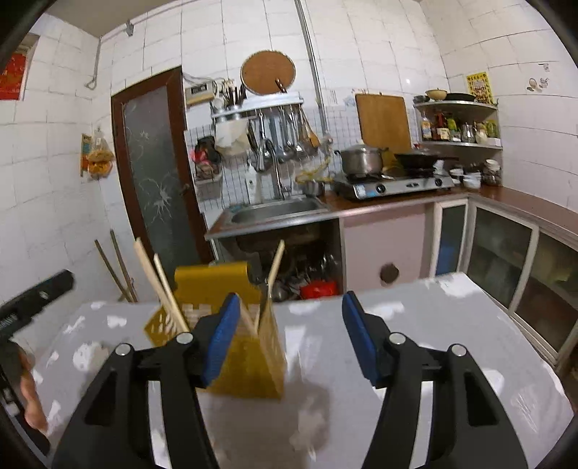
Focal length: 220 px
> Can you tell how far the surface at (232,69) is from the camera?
Maybe 45.8 in.
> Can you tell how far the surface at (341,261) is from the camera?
Maybe 42.6 in.
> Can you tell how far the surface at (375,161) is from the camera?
Maybe 43.2 in.
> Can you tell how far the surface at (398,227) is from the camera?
Maybe 43.5 in.
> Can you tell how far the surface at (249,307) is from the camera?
Maybe 10.4 in.
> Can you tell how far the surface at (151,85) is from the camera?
Maybe 43.7 in.
